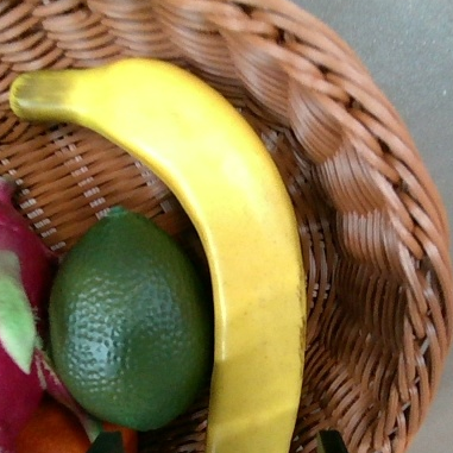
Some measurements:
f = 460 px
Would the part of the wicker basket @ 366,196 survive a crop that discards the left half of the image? yes
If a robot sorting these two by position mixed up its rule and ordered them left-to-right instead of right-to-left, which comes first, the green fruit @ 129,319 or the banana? the green fruit
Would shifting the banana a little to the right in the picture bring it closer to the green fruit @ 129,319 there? no
